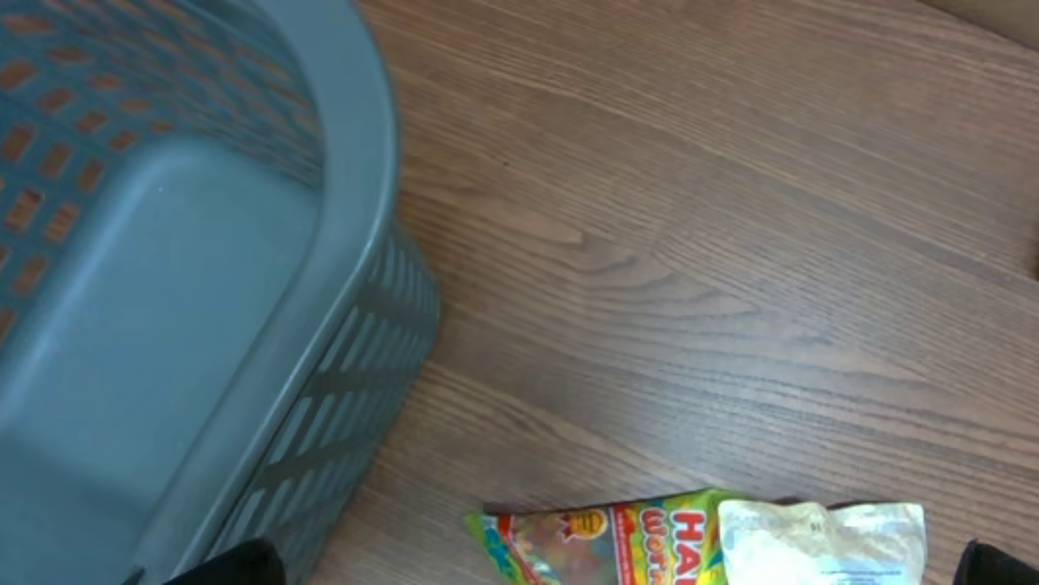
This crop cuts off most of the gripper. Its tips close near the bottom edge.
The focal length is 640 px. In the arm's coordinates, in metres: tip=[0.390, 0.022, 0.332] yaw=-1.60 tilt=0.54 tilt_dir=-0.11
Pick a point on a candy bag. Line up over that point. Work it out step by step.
Candy bag: at (611, 568)
Going straight down, the gripper lands at: (585, 443)
Offset right in the image ≈ 0.016 m
Offset up in the image ≈ -0.075 m
Image right, in the arm's axes = (cos(yaw), sin(yaw)) = (cos(-1.60), sin(-1.60)) = (-0.029, -1.000)
Image up, in the arm's axes = (-sin(yaw), cos(yaw)) = (1.000, -0.029)
Move = offset right * image right + offset up * image up = 0.016 * (-0.029, -1.000) + (-0.075) * (1.000, -0.029) = (-0.075, -0.014) m
New position = tip + move = (0.390, 0.022) + (-0.075, -0.014) = (0.315, 0.008) m
Length of the move = sqrt((-0.075)^2 + (-0.014)^2) = 0.076 m
Lined up before the move (within 0.02 m)? 0.076 >= 0.02, so no
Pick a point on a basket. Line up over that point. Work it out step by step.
Basket: at (210, 300)
Going straight down, the gripper lands at: (585, 443)
Offset right in the image ≈ -0.254 m
Offset up in the image ≈ 0.095 m
Image right, in the arm's axes = (cos(yaw), sin(yaw)) = (cos(-1.60), sin(-1.60)) = (-0.029, -1.000)
Image up, in the arm's axes = (-sin(yaw), cos(yaw)) = (1.000, -0.029)
Move = offset right * image right + offset up * image up = -0.254 * (-0.029, -1.000) + 0.095 * (1.000, -0.029) = (0.102, 0.251) m
New position = tip + move = (0.390, 0.022) + (0.102, 0.251) = (0.492, 0.273) m
Length of the move = sqrt(0.102^2 + 0.251^2) = 0.271 m
Lined up before the move (within 0.02 m)? 0.271 >= 0.02, so no
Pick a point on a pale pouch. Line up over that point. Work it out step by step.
Pale pouch: at (824, 566)
Going straight down, the gripper lands at: (585, 443)
Offset right in the image ≈ 0.144 m
Offset up in the image ≈ -0.070 m
Image right, in the arm's axes = (cos(yaw), sin(yaw)) = (cos(-1.60), sin(-1.60)) = (-0.029, -1.000)
Image up, in the arm's axes = (-sin(yaw), cos(yaw)) = (1.000, -0.029)
Move = offset right * image right + offset up * image up = 0.144 * (-0.029, -1.000) + (-0.070) * (1.000, -0.029) = (-0.074, -0.142) m
New position = tip + move = (0.390, 0.022) + (-0.074, -0.142) = (0.316, -0.120) m
Length of the move = sqrt((-0.074)^2 + (-0.142)^2) = 0.160 m
Lined up before the move (within 0.02 m)? 0.160 >= 0.02, so no
